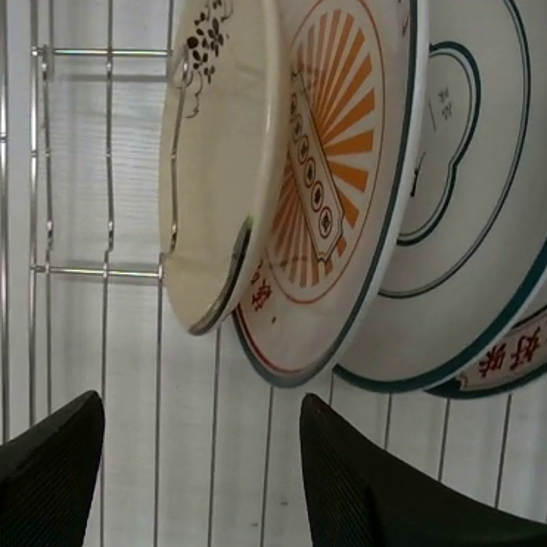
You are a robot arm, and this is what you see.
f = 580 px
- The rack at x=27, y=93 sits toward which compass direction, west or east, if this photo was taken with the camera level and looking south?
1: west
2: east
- 2
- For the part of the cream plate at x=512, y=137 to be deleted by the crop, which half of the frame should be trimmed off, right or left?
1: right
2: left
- 1
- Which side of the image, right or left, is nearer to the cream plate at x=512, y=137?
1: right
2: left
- 1
